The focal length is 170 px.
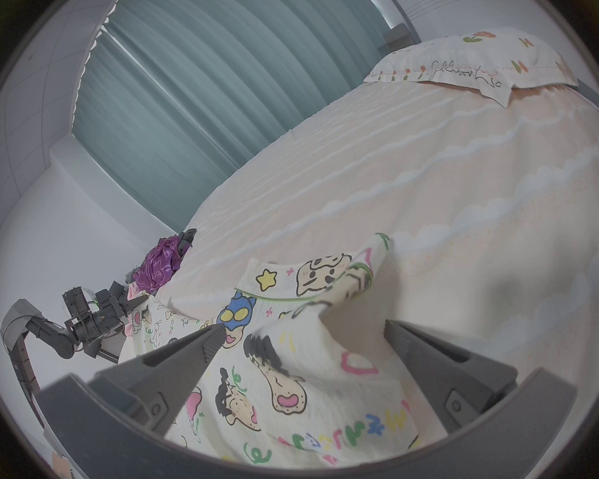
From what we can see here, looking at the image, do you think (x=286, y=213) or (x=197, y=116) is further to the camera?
(x=197, y=116)

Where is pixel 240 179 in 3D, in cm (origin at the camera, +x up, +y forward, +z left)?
(29.4, 78.0, 28.9)

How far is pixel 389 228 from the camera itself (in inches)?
4.75

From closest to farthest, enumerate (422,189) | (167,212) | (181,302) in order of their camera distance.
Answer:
(422,189) < (181,302) < (167,212)

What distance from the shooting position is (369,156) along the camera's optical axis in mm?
200

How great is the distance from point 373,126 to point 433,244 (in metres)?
0.268

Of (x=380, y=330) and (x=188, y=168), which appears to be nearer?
(x=380, y=330)

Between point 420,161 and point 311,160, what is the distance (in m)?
0.224

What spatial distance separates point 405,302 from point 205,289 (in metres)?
0.278

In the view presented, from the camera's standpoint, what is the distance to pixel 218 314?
0.184 meters

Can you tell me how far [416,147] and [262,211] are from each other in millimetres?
257

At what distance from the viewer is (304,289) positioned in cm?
13.2

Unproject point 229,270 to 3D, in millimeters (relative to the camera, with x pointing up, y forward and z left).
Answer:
(-45, 240, 104)

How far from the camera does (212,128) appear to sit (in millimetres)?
1190

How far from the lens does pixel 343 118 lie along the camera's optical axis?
0.401 metres

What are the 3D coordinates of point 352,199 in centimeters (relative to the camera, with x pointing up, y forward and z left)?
(4.2, 17.0, -5.5)

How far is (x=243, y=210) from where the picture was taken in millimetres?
386

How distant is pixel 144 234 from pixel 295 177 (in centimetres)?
274.7

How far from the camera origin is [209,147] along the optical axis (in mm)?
1308

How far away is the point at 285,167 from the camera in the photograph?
41.0 centimetres

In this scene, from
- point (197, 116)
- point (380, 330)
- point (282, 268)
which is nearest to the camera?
point (380, 330)

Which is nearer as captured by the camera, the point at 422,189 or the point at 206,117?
the point at 422,189
